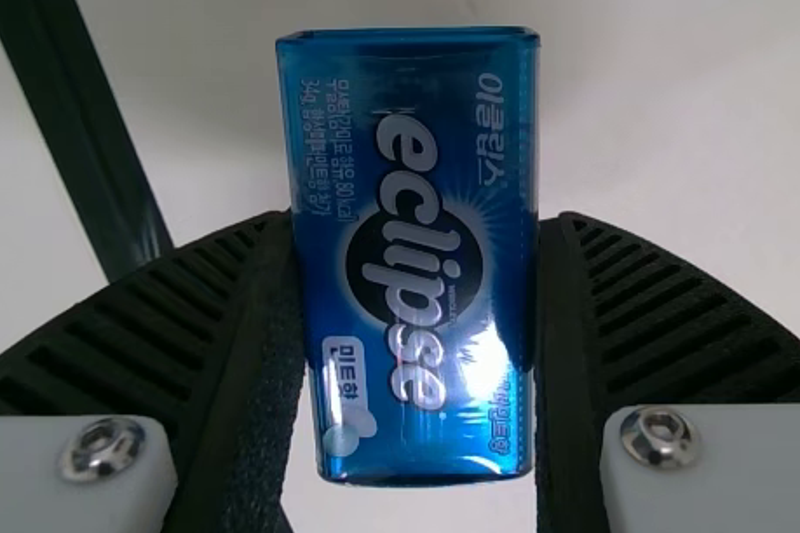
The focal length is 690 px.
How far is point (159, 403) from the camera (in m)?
0.074
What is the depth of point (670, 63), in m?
0.167
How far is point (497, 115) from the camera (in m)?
0.099
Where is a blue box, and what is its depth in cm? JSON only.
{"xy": [410, 122], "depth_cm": 9.9}
